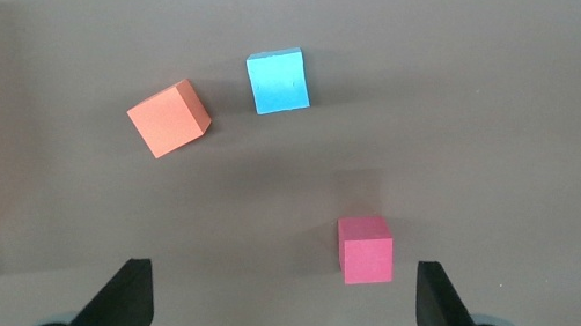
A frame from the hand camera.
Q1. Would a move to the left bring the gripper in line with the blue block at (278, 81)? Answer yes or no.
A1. yes

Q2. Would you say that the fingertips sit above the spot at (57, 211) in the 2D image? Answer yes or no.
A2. no

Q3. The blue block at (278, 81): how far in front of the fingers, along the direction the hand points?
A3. 32 centimeters

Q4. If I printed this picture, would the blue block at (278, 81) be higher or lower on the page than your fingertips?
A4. higher

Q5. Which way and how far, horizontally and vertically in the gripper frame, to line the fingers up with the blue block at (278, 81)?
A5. left 3 centimeters; up 6 centimeters

